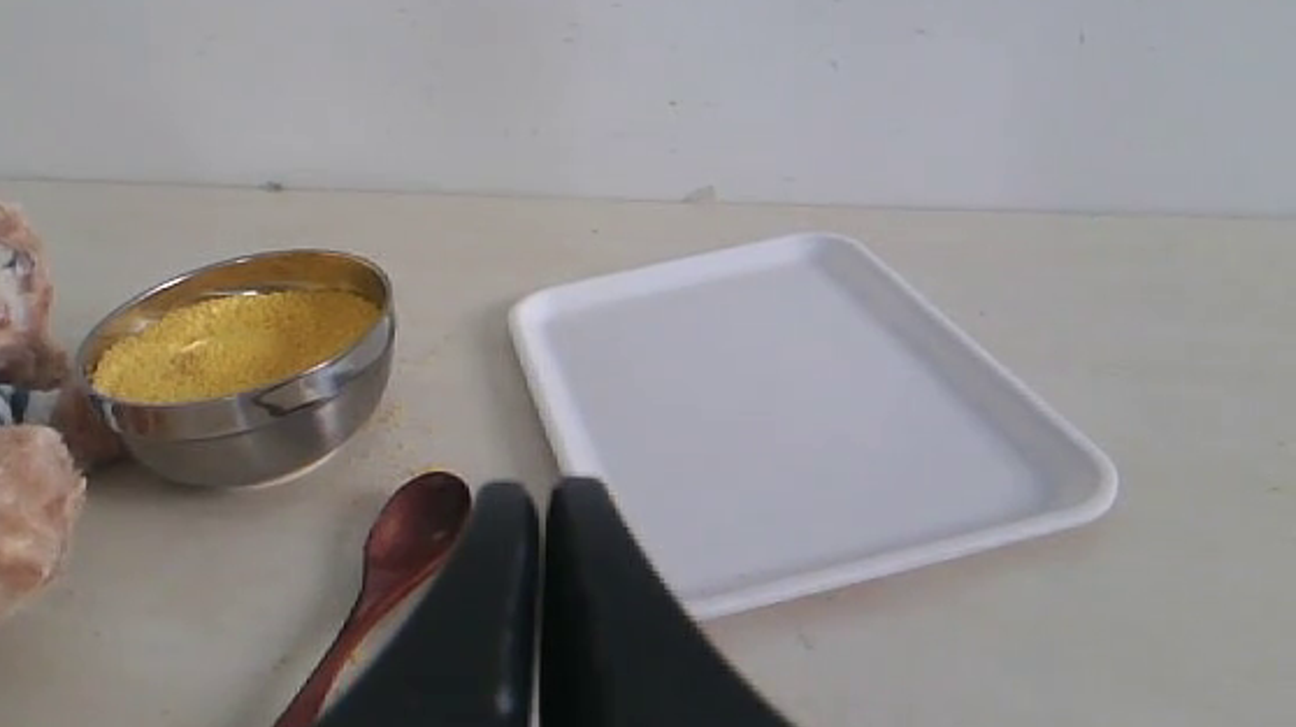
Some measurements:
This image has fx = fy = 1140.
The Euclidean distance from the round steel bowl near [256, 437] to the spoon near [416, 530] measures 7.5 centimetres.
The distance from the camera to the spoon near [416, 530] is 45.8 centimetres.
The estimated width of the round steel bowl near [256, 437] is 12.5 centimetres.
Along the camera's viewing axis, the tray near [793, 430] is 49.2 centimetres out.
